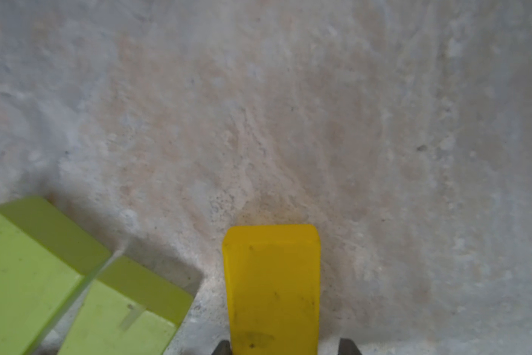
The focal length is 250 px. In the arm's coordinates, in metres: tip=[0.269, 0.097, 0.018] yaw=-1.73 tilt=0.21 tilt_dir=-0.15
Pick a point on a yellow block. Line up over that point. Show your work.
Yellow block: at (272, 299)
Where the gripper would land: (288, 346)
Gap right in the picture ~ -0.005 m
Gap up in the picture ~ 0.027 m
Picture right, in the arm's axes = (cos(yaw), sin(yaw)) = (cos(-1.73), sin(-1.73)) = (-0.159, -0.987)
Picture up, in the arm's axes = (-sin(yaw), cos(yaw)) = (0.987, -0.159)
Move = gap right * picture right + gap up * picture up = -0.005 * (-0.159, -0.987) + 0.027 * (0.987, -0.159) = (0.027, 0.001) m
Target = tip + move = (0.269, 0.097) + (0.027, 0.001) = (0.296, 0.098) m
Length of the move = sqrt(0.027**2 + 0.001**2) = 0.027 m
Already lined up (within 0.02 m)? 0.027 >= 0.02, so no
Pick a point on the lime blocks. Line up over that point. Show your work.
Lime blocks: at (12, 291)
Where the gripper would land: (288, 346)
Gap right in the picture ~ -0.086 m
Gap up in the picture ~ 0.028 m
Picture right, in the arm's axes = (cos(yaw), sin(yaw)) = (cos(-1.73), sin(-1.73)) = (-0.159, -0.987)
Picture up, in the arm's axes = (-sin(yaw), cos(yaw)) = (0.987, -0.159)
Move = gap right * picture right + gap up * picture up = -0.086 * (-0.159, -0.987) + 0.028 * (0.987, -0.159) = (0.041, 0.080) m
Target = tip + move = (0.269, 0.097) + (0.041, 0.080) = (0.310, 0.177) m
Length of the move = sqrt(0.041**2 + 0.080**2) = 0.090 m
Already lined up (within 0.02 m)? 0.090 >= 0.02, so no
